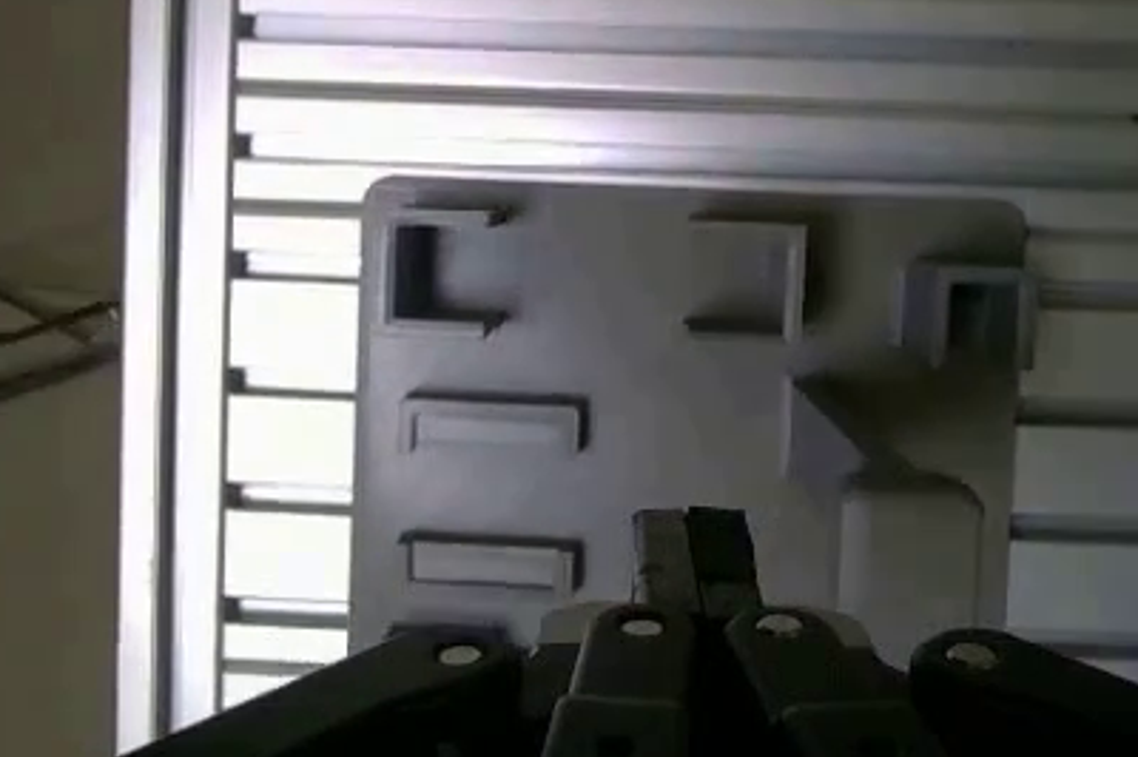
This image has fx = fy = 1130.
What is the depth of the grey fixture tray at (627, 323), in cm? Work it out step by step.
Actual size ≈ 21.4 cm
Edges: (363, 414), (1014, 435)
Size in the image = √((1014 − 363)² + (435 − 414)²) = 651 px
Depth = focal length × actual size ÷ size in the image = 1130 × 21.4 ÷ 651 = 37.1 cm
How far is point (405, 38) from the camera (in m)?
0.376
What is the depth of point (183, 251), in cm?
38.1
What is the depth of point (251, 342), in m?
0.379
